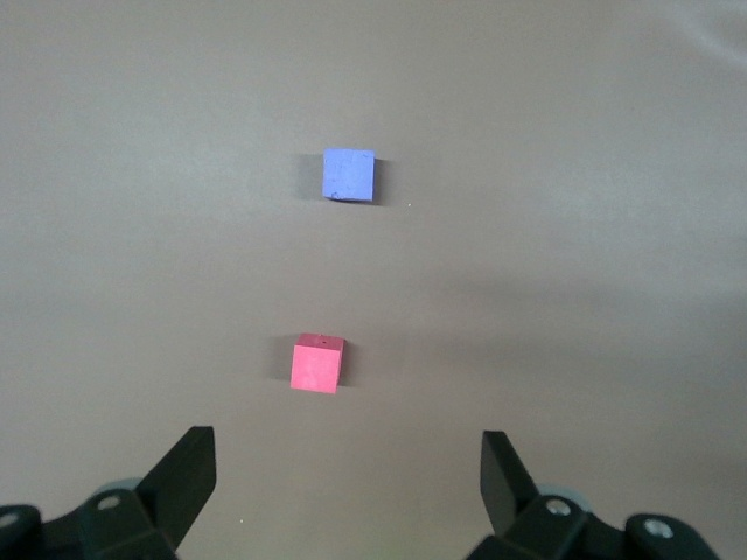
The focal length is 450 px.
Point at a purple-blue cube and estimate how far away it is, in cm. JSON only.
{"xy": [348, 176], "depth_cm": 55.1}
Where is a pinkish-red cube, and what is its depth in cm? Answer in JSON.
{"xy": [315, 363], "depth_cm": 58.7}
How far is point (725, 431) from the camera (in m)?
0.662
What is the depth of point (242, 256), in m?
0.620
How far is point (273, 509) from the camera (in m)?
0.677
